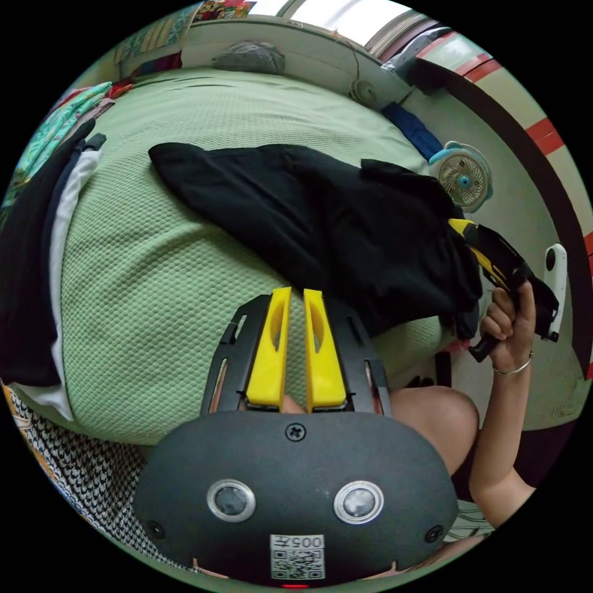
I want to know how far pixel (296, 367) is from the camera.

0.182 metres.

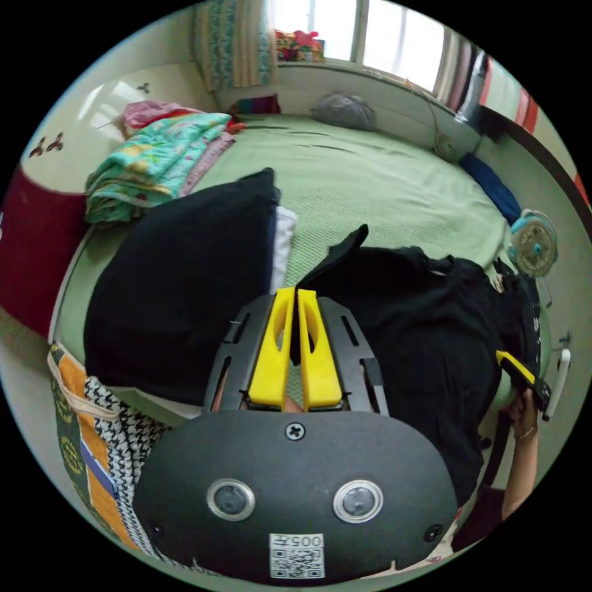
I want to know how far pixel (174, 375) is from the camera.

0.172 metres.

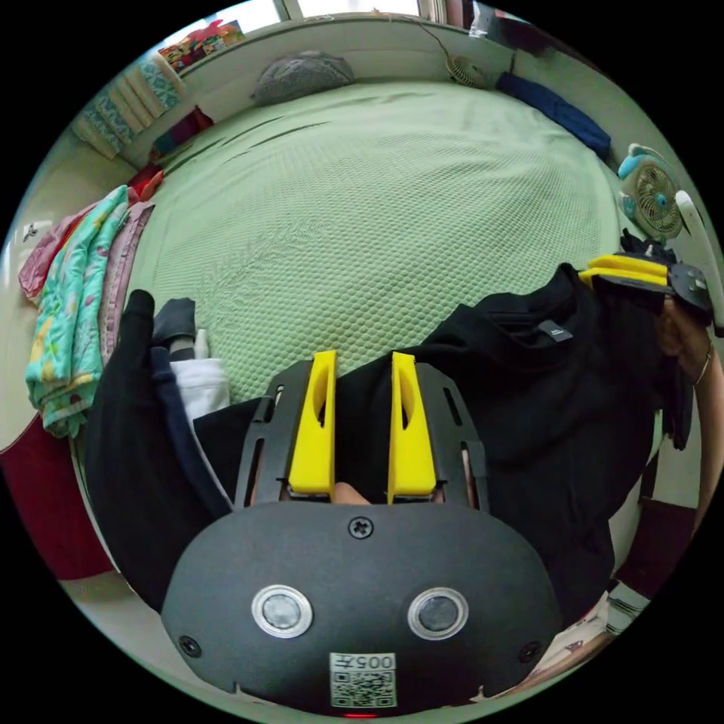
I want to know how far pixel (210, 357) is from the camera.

0.186 metres.

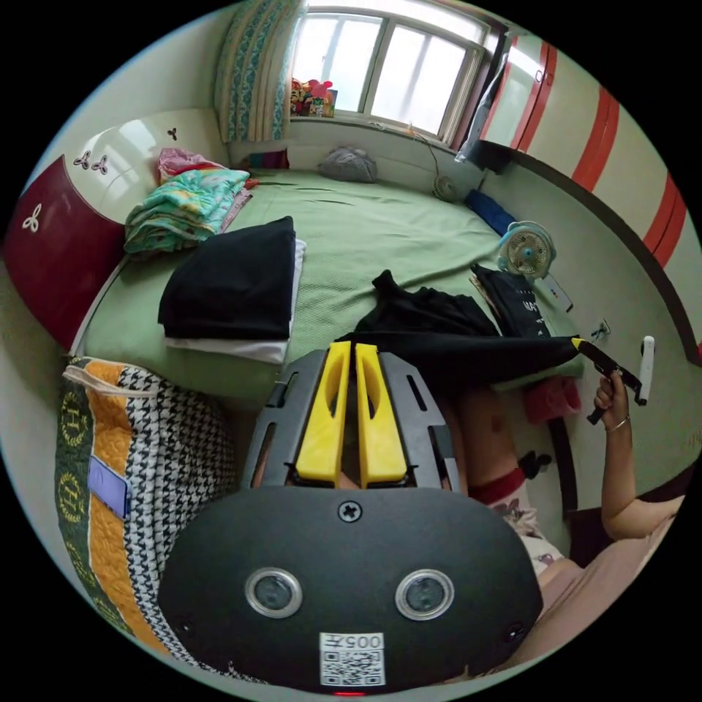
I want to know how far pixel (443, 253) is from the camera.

0.742 metres.

